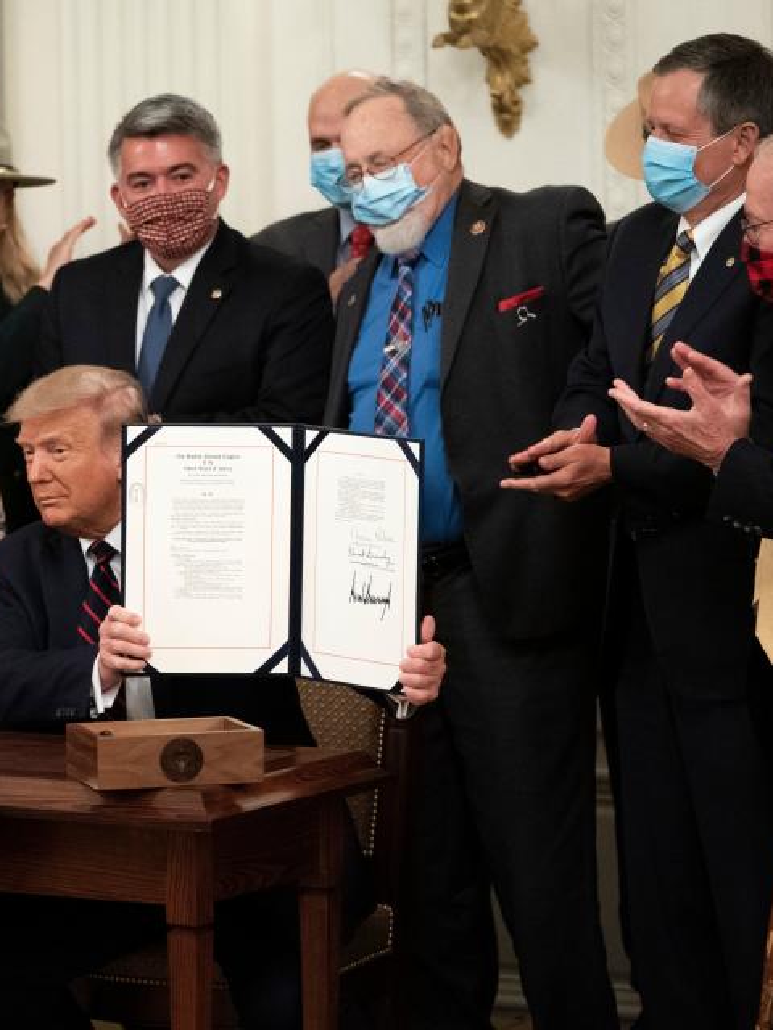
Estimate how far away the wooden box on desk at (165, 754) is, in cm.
350.2
